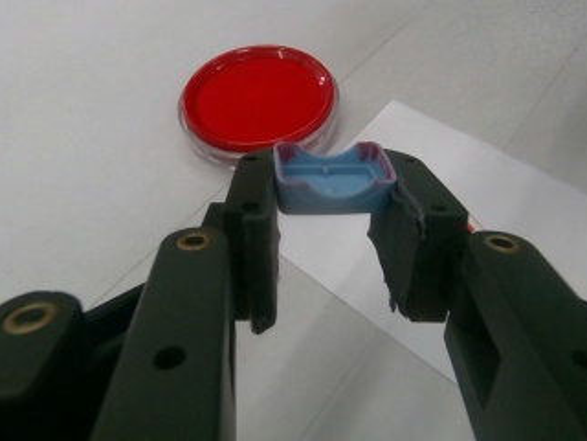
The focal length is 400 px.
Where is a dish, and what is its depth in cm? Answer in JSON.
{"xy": [261, 96], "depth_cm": 19.9}
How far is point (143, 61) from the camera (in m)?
0.241
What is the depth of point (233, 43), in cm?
24.6
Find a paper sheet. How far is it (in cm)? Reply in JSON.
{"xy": [518, 221], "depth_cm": 16.7}
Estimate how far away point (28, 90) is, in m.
0.230
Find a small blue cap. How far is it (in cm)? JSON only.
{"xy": [332, 179], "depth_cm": 8.1}
